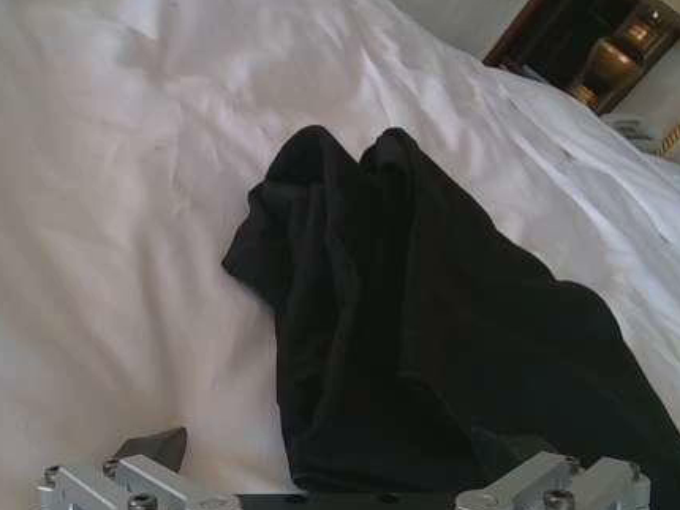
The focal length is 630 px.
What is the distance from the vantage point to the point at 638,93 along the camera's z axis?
2.70 meters

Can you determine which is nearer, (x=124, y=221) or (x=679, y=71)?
(x=124, y=221)

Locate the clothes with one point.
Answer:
[454,335]

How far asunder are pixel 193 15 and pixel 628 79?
2430 mm

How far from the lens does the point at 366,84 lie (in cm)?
66.9

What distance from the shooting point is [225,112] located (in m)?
0.39

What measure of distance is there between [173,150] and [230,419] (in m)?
0.16

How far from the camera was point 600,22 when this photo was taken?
3.58 metres

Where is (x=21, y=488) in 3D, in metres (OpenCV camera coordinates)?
(-0.082, 0.060, 0.151)

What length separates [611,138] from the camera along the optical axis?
1.38 meters

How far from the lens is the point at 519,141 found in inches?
41.20

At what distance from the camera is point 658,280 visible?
76.4cm

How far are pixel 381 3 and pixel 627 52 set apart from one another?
1.58 meters

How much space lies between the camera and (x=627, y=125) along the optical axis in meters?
2.34

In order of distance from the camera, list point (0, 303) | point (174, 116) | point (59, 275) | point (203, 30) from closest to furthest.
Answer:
point (0, 303) → point (59, 275) → point (174, 116) → point (203, 30)

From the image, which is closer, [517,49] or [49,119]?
[49,119]

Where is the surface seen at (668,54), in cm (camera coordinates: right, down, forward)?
(130.7, -79.8, 263.8)

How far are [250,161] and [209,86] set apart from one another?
0.09 metres
